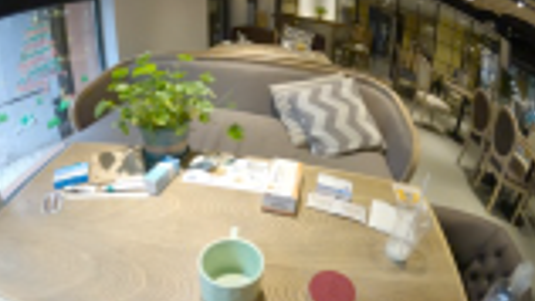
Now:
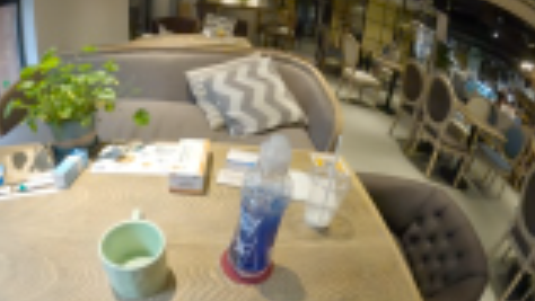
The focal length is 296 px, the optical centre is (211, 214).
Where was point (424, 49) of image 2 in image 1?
[490, 75]
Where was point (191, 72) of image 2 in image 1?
[275, 86]
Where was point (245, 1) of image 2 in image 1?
[322, 15]
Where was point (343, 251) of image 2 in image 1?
[417, 286]
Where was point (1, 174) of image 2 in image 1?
[86, 171]
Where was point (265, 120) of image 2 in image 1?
[347, 141]
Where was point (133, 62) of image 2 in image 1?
[218, 71]
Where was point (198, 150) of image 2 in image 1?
[291, 171]
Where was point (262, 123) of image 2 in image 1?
[343, 145]
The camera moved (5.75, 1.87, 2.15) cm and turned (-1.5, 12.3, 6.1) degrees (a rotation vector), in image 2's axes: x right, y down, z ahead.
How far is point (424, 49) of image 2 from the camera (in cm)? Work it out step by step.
Match in image 1: (490, 75)
Lens distortion: too large to triangulate
Depth by eye ≈ 430.3 cm
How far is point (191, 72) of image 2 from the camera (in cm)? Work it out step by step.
Match in image 1: (275, 86)
Lens distortion: too large to triangulate
Depth by eye ≈ 148.2 cm
